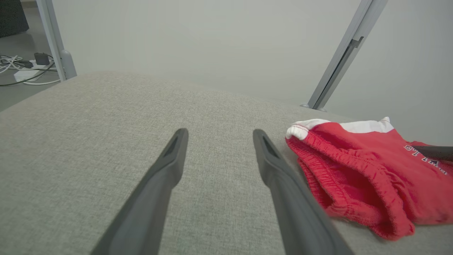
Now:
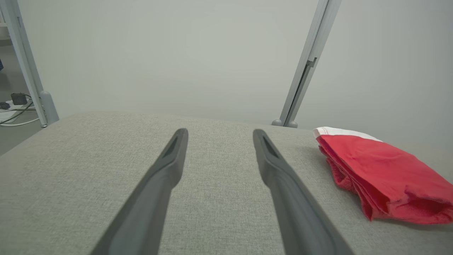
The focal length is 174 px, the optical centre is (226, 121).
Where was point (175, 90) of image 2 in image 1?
[198, 60]
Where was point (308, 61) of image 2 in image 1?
[353, 39]
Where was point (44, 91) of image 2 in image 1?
[64, 50]
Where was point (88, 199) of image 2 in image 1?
[98, 161]
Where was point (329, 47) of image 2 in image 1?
[380, 25]
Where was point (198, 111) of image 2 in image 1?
[219, 86]
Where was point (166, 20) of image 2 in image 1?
out of view
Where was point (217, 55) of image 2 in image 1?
[248, 24]
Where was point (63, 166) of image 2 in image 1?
[74, 122]
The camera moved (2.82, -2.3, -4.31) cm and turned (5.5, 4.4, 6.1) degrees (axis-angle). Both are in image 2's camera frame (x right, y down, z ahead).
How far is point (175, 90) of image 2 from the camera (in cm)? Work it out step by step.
Same point in image 1: (198, 60)
Lens distortion: small
With the camera's turn undone = (198, 60) rotated by (-5.5, -4.4, -6.1) degrees = (180, 81)
Parallax in y = 81 - 90 = -9 px, too small to triangulate
Depth by eye ~ 67.6 cm
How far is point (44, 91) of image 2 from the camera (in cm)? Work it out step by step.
Same point in image 1: (64, 50)
Lens distortion: too large to triangulate
Depth by eye ~ 68.4 cm
